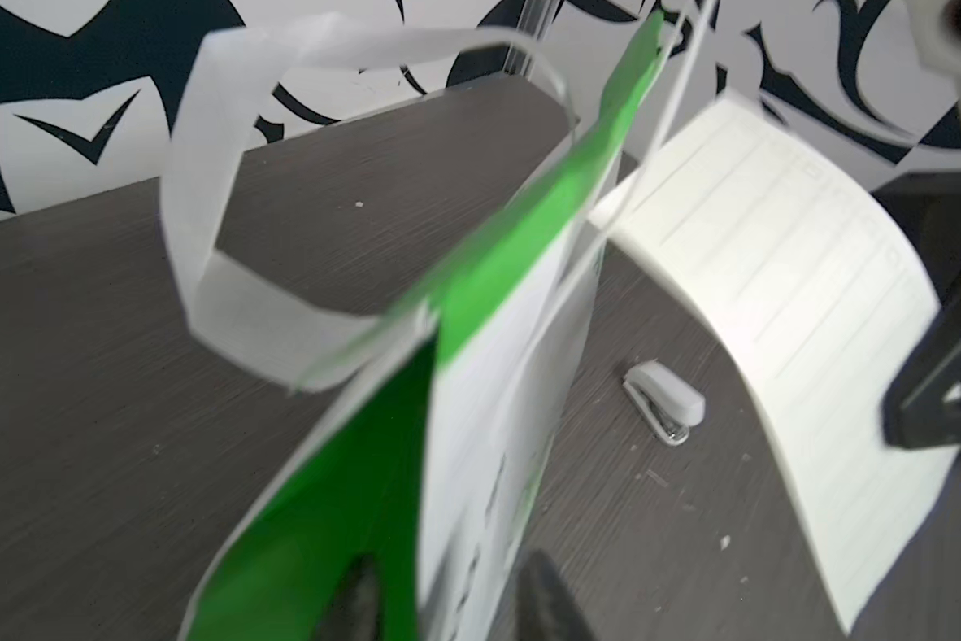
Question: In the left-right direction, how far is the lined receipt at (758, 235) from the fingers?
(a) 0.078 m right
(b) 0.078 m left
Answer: (a)

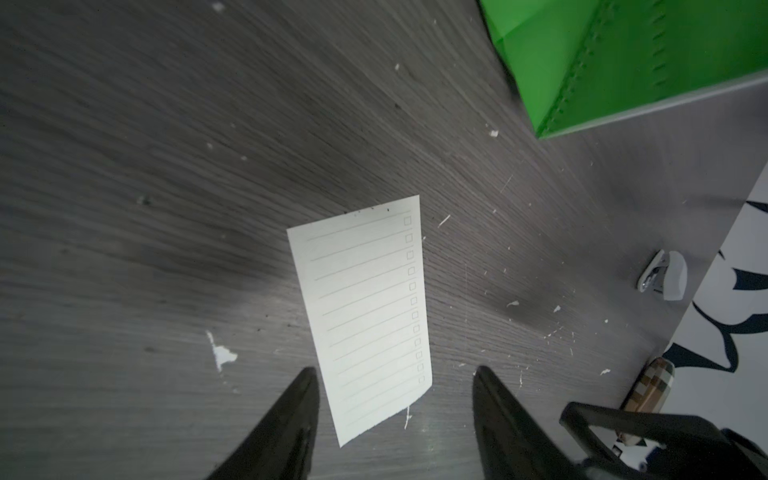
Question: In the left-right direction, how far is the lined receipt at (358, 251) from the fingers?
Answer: 0.016 m left.

